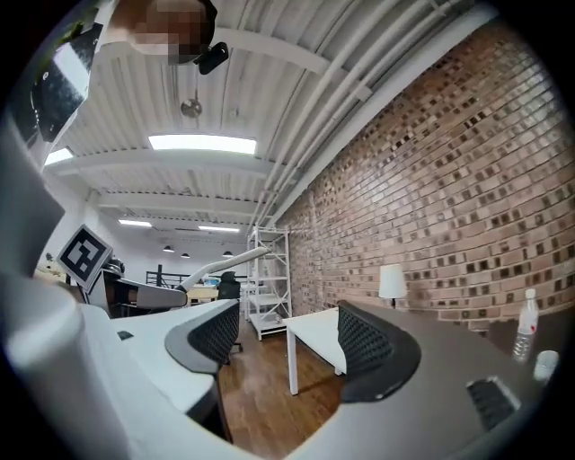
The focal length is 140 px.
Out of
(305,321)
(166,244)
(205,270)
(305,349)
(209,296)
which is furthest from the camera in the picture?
(166,244)

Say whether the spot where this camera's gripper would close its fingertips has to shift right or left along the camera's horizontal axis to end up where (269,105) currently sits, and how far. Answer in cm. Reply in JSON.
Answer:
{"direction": "left", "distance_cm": 22.9}

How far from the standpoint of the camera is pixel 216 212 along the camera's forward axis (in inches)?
131.70

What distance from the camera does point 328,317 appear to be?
3.257 ft

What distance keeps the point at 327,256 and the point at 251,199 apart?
282.2cm

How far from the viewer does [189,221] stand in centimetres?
432.1

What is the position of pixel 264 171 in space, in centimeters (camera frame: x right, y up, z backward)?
(-41.5, 104.9, -219.4)

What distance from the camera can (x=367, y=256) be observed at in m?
1.02

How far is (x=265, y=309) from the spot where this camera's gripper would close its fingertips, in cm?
330.7

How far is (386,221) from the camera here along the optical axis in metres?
0.89

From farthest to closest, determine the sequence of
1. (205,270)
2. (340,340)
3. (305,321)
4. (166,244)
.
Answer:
(166,244)
(305,321)
(205,270)
(340,340)

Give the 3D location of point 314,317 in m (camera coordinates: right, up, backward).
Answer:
(0.218, -0.715, -1.029)

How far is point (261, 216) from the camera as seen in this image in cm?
367.5

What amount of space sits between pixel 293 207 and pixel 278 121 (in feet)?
4.72

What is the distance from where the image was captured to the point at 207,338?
2.04 inches

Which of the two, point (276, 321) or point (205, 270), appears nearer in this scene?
point (205, 270)

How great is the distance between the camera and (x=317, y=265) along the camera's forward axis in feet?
5.49

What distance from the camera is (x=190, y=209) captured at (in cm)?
302.9

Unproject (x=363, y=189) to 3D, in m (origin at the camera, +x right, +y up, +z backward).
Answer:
(0.662, 0.386, -1.095)

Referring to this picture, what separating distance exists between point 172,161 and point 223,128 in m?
0.95

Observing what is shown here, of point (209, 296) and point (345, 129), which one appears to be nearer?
point (345, 129)

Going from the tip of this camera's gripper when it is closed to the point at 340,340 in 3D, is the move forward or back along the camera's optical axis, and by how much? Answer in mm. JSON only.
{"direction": "back", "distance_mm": 30}

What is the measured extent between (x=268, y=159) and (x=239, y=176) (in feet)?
2.58

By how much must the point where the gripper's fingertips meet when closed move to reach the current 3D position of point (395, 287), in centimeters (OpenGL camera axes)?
(58.5, -24.7, -49.1)

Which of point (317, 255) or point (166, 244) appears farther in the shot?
point (166, 244)

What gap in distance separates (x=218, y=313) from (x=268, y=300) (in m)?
2.61

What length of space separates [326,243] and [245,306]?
263.9cm
